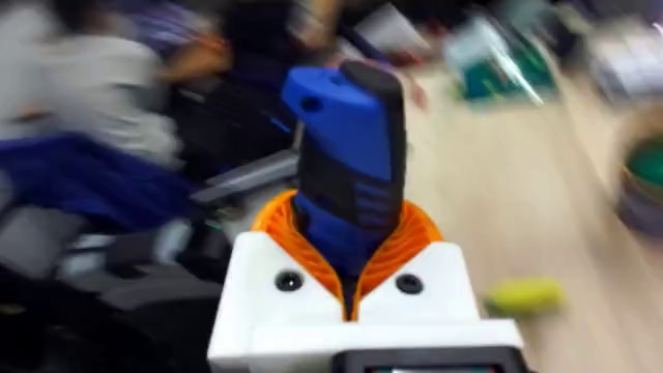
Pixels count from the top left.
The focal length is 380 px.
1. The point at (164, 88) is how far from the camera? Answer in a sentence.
The depth of the point at (164, 88) is 160.6 centimeters.
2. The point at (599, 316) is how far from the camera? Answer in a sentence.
The depth of the point at (599, 316) is 43.3 centimeters.
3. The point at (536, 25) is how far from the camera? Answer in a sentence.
The depth of the point at (536, 25) is 96.5 centimeters.
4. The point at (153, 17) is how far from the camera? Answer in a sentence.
The depth of the point at (153, 17) is 175.1 centimeters.
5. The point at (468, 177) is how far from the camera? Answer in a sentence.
The depth of the point at (468, 177) is 62.7 centimeters.
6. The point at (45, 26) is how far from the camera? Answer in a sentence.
The depth of the point at (45, 26) is 210.2 centimeters.
